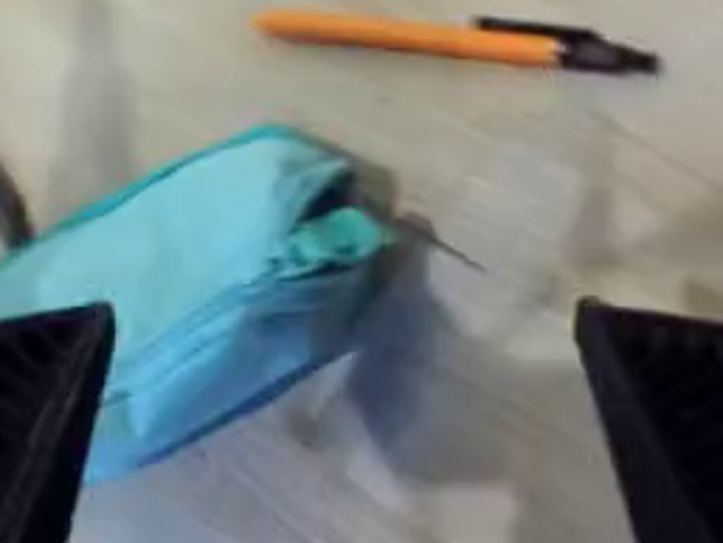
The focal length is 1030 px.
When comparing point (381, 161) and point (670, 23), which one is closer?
point (670, 23)

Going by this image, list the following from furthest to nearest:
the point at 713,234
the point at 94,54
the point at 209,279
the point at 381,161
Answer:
1. the point at 94,54
2. the point at 381,161
3. the point at 713,234
4. the point at 209,279

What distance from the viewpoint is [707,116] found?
347mm

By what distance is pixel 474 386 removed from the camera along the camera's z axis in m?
0.367

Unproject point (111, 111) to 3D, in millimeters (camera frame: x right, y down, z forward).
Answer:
(-100, -64, 405)

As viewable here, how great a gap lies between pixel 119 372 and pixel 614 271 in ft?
0.551

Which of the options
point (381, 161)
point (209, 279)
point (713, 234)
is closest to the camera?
point (209, 279)

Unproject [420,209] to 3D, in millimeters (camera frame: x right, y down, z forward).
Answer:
(21, -23, 372)

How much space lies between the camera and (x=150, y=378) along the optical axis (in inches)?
12.32

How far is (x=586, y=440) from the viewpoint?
0.356 metres

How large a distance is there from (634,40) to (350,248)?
12.6 cm

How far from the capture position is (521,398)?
362 mm

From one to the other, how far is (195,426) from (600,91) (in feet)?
0.582

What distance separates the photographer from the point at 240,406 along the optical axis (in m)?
0.348

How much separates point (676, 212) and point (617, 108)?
0.041m

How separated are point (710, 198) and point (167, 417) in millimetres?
191

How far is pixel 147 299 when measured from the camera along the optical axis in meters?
0.323

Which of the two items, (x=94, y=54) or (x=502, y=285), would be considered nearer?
(x=502, y=285)

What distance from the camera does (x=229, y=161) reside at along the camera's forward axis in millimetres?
328

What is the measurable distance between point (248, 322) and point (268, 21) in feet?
0.434

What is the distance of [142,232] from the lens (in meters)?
0.336

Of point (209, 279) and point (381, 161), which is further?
point (381, 161)

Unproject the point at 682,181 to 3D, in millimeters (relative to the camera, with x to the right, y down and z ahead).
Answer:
(107, -30, 349)
